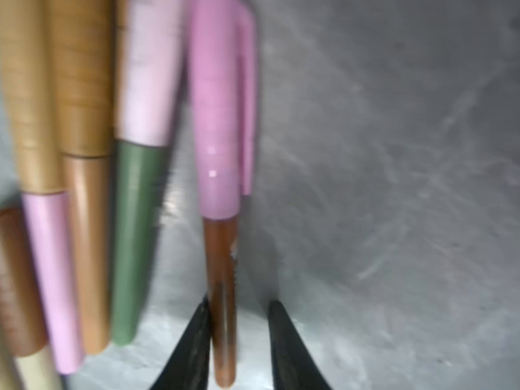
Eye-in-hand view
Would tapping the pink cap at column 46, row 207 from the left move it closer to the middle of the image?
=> Yes.
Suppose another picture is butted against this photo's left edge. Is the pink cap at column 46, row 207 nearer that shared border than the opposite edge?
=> Yes.
